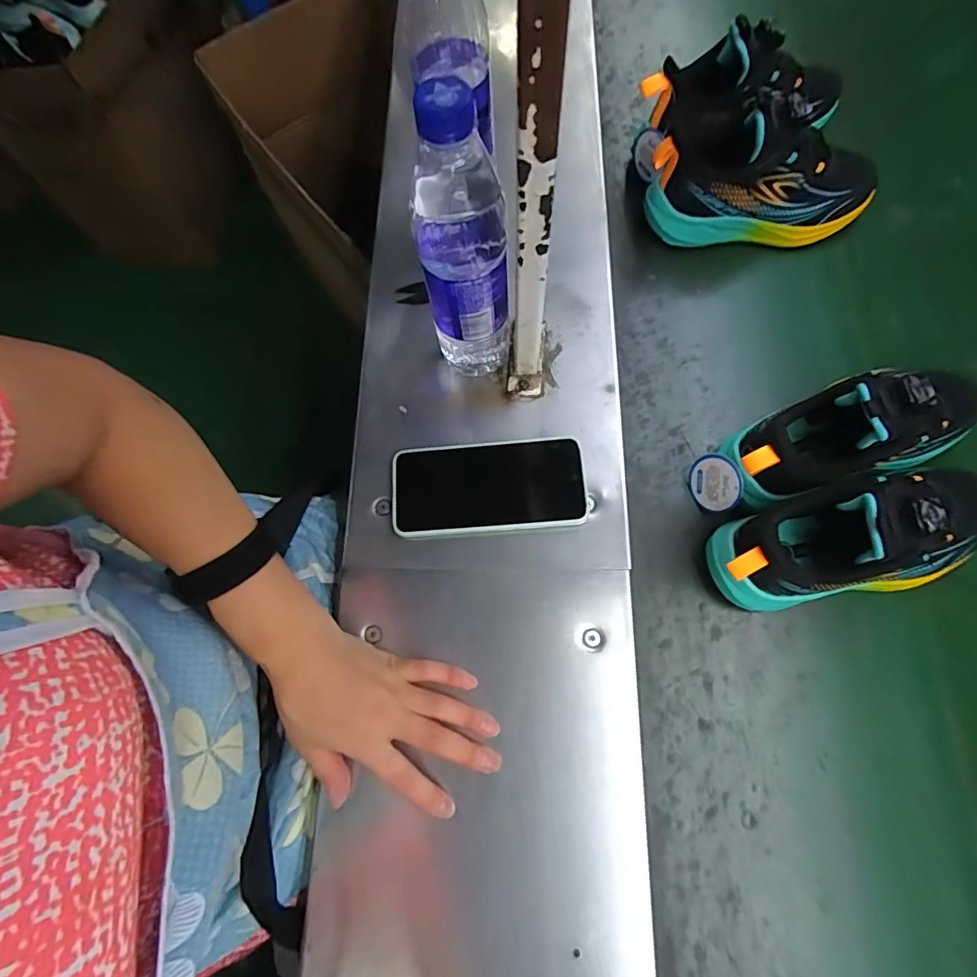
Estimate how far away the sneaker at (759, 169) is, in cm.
47.5
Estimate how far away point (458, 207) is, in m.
0.324
